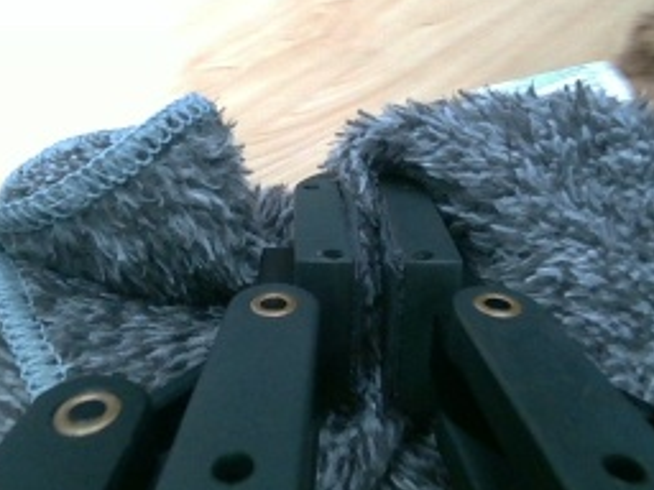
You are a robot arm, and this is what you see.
- measured depth of point column 540, row 483: 0.054 m
- measured depth of point column 70, row 72: 0.315 m
- measured depth of point column 325, row 116: 0.307 m
- measured depth of point column 389, row 424: 0.092 m
- measured depth of point column 601, row 49: 0.345 m
